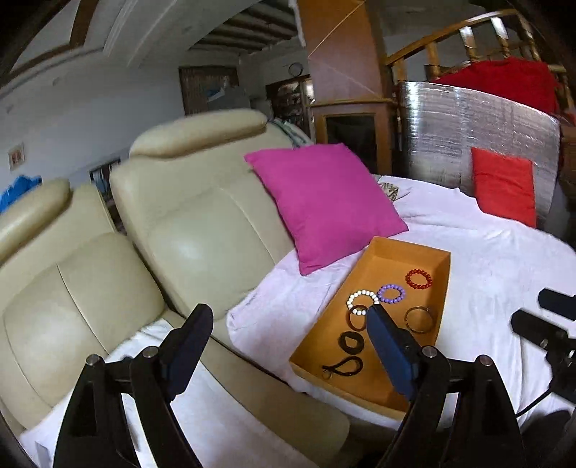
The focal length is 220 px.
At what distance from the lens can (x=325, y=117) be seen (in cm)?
101.5

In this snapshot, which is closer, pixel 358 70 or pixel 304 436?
pixel 304 436

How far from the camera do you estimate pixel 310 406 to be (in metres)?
0.301

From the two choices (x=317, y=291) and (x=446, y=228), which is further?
(x=446, y=228)

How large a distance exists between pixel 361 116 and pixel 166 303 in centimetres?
113.8

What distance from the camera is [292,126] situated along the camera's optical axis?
980 millimetres

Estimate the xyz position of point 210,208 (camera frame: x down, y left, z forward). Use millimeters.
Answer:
(-99, 195, 526)

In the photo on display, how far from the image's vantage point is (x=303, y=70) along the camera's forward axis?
12.059ft

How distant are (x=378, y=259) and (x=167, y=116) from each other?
428.2 cm

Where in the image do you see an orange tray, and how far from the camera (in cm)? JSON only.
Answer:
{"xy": [374, 252], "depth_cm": 53.7}

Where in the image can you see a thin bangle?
(409, 319)

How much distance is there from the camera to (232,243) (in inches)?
20.52

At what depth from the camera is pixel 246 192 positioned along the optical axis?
0.585 meters

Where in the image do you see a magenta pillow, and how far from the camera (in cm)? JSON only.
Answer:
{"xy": [324, 202], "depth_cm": 55.2}

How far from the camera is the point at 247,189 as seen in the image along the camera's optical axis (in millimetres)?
591

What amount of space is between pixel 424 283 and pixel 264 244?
1.324 ft

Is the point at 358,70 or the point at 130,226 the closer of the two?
the point at 130,226

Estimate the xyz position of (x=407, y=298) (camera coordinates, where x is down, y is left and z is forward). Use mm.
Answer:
(107, -249, 403)

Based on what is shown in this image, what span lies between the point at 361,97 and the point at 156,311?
120.1 centimetres

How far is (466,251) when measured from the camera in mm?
492
